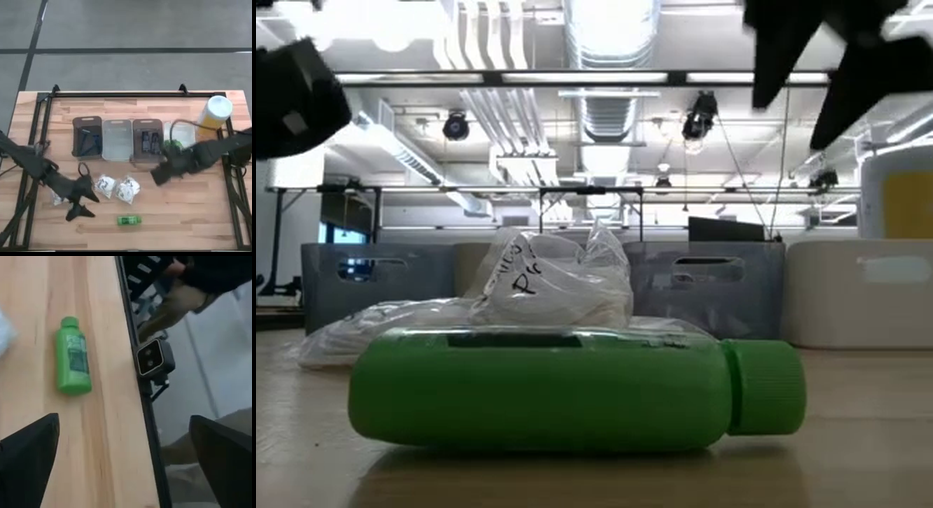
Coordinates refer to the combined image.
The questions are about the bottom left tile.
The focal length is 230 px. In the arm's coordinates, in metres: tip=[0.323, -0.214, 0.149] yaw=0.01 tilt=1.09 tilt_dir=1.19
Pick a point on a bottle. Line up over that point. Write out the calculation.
Bottle: pixel (73, 354)
Where the gripper would land: (27, 477)
Gap right in the picture ≈ 0.014 m
Gap up in the picture ≈ 0.125 m
Picture right, in the arm's axes = (cos(yaw), sin(yaw)) = (cos(0.01), sin(0.01)) = (1.000, 0.010)
Picture up, in the arm's axes = (-sin(yaw), cos(yaw)) = (-0.010, 1.000)
Move = gap right × picture right + gap up × picture up = 0.014 × (1.000, 0.010) + 0.125 × (-0.010, 1.000) = (0.013, 0.125) m
New position = tip + move = (0.323, -0.214) + (0.013, 0.125) = (0.336, -0.089) m
Length of the move = √(0.013² + 0.125²) = 0.126 m
Lined up already (within 0.02 m)? 0.126 ≥ 0.02, so no
